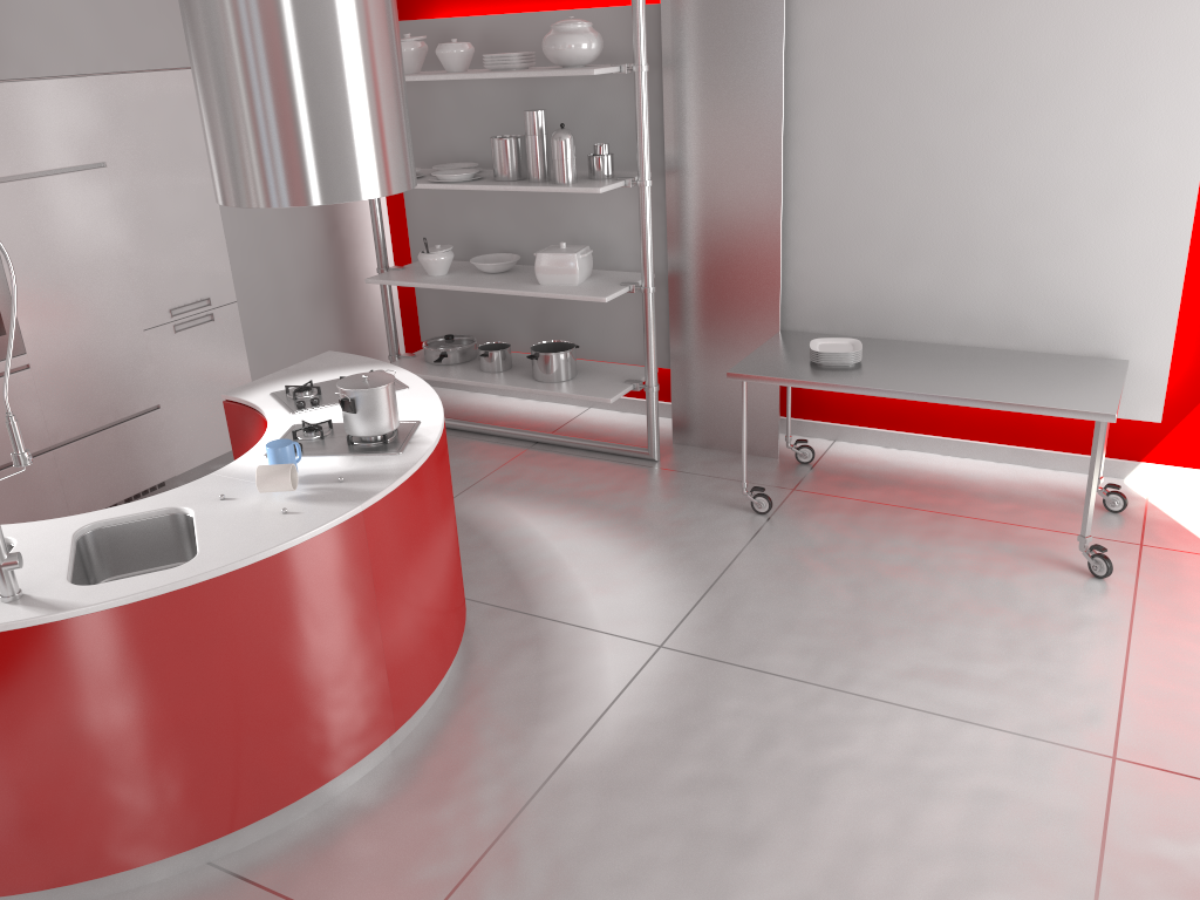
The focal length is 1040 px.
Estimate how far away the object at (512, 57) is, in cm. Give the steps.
Opposite edges: (483, 58), (534, 58)
True size ≈ 24.8 cm
Size in the image = 534 − 483 = 51 px
Distance = focal length × true size / size in the image = 1040 × 24.8 / 51 = 505.7 cm
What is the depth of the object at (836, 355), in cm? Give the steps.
Opposite edges: (811, 356), (861, 356)
True size ≈ 22.2 cm
Size in the image = 861 − 811 = 50 px
Distance = focal length × true size / size in the image = 1040 × 22.2 / 50 = 461.8 cm
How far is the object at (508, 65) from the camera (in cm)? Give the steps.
Opposite edges: (483, 58), (533, 66)
True size ≈ 24.1 cm
Size in the image = √((533 − 483)² + (66 − 58)²) = 51 px
Distance = focal length × true size / size in the image = 1040 × 24.1 / 51 = 491.5 cm
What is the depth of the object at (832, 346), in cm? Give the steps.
Opposite edges: (809, 345), (862, 345)
True size ≈ 23.5 cm
Size in the image = 862 − 809 = 53 px
Distance = focal length × true size / size in the image = 1040 × 23.5 / 53 = 461.1 cm
